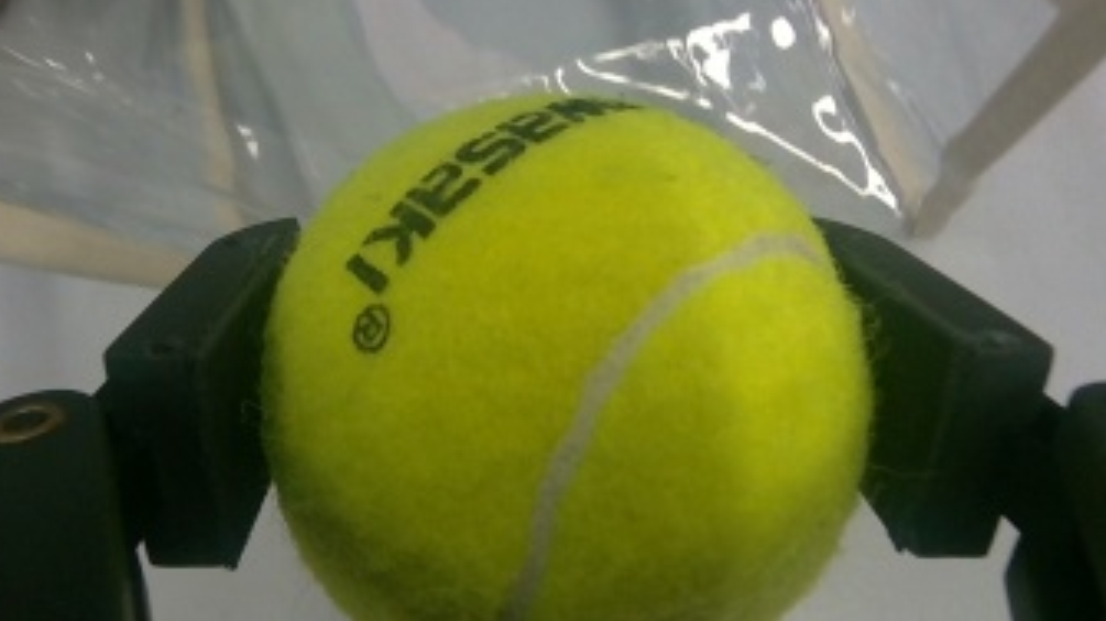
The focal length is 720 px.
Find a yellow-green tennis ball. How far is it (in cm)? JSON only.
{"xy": [566, 388], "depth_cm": 6.2}
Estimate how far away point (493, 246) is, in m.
0.067
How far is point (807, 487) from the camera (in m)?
0.066
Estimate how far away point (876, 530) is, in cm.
22.7
